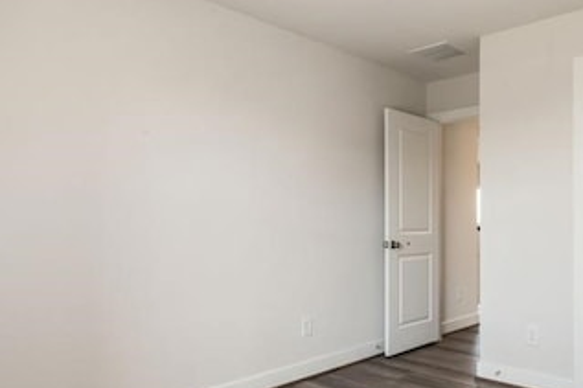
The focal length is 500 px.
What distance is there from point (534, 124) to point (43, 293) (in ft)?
10.1

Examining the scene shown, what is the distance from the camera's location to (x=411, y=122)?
433 centimetres

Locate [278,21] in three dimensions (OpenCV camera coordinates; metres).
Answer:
(-0.06, -1.19, 3.53)

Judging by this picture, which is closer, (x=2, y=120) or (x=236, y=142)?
(x=2, y=120)

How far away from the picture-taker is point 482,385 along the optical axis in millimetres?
3282

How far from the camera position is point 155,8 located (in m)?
3.07

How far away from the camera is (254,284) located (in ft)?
11.2

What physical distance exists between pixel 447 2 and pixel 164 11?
172cm

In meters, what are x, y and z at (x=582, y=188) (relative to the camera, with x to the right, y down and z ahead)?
(1.86, -0.04, 2.91)

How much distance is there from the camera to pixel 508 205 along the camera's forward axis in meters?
3.32

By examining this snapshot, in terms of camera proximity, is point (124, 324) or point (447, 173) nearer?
point (124, 324)

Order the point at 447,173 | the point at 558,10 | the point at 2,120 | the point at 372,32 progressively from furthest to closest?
the point at 447,173
the point at 372,32
the point at 558,10
the point at 2,120

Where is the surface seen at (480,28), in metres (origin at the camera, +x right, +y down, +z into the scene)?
(1.35, -1.17, 3.38)

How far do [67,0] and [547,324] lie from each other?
340 cm

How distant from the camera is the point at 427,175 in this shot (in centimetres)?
446

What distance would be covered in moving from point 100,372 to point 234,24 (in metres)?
2.25

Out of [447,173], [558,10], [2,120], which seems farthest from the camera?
[447,173]

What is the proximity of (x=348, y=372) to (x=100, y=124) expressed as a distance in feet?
7.97

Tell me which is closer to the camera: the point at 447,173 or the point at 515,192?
the point at 515,192

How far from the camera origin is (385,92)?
14.4 feet

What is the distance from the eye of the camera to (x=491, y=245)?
3415 mm

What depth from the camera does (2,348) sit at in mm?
2504

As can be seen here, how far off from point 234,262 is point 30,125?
1.36 metres
